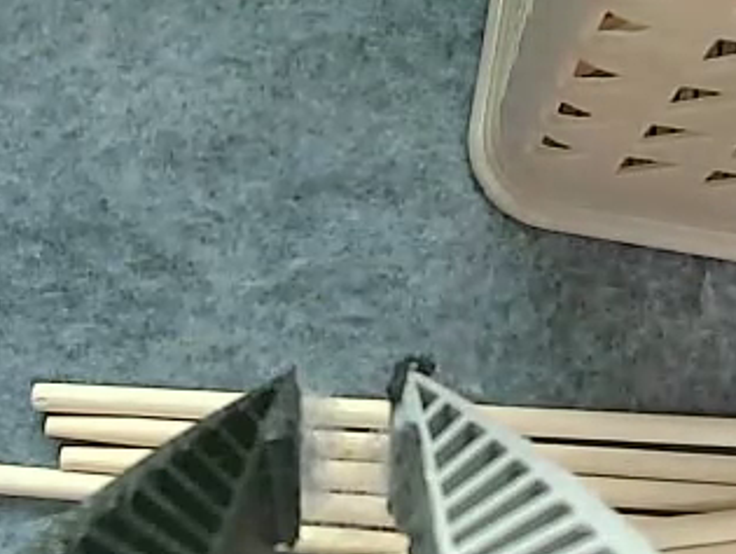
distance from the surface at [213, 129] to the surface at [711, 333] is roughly 11.4 cm
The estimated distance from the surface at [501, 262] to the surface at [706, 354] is 4.5 cm.
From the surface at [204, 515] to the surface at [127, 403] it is 10.0 cm.
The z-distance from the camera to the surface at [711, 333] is 22.1 cm.
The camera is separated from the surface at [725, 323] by 22.1 cm.
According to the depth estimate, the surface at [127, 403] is 20.6 cm from the camera.
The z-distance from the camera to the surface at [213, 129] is 23.0 cm.
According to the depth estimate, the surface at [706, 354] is 21.9 cm from the camera.
